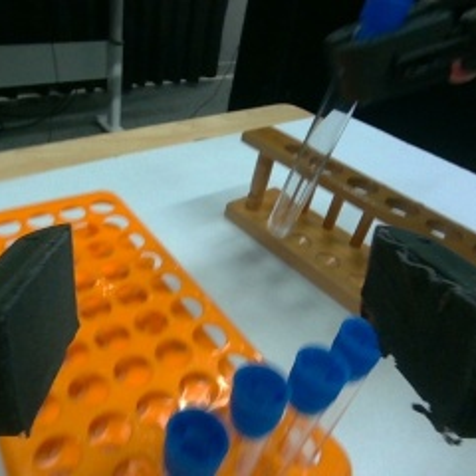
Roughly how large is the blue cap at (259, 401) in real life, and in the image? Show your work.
Physical size: about 1.9 cm
Edge pixels: (259, 365), (259, 435)
Size in the image = 435 - 365 = 70 px
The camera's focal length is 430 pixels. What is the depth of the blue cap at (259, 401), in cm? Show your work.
Distance from the camera = focal length * physical size / size in the image = 430 * 1.9 / 70 = 11.7 cm
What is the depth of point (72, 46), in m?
1.712
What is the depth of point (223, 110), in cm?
242.6
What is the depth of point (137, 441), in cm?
17.7
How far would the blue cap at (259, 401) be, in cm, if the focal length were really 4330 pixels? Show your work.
Distance from the camera = focal length * physical size / size in the image = 4330 * 1.9 / 70 = 117.5 cm
